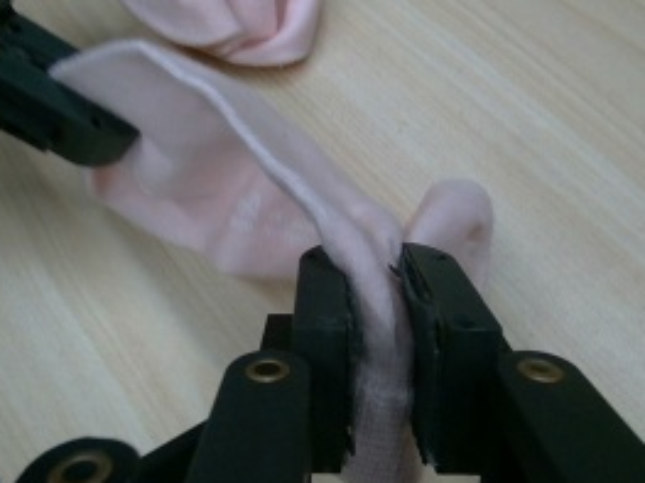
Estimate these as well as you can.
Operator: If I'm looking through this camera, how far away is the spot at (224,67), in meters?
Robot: 0.204 meters
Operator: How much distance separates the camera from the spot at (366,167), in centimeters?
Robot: 18.3 centimeters
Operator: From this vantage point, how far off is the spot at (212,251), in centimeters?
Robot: 16.1 centimeters
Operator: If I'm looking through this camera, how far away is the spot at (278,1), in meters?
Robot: 0.195 meters
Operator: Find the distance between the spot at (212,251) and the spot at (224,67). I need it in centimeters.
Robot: 8.2 centimeters
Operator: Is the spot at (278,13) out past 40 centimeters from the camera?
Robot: no
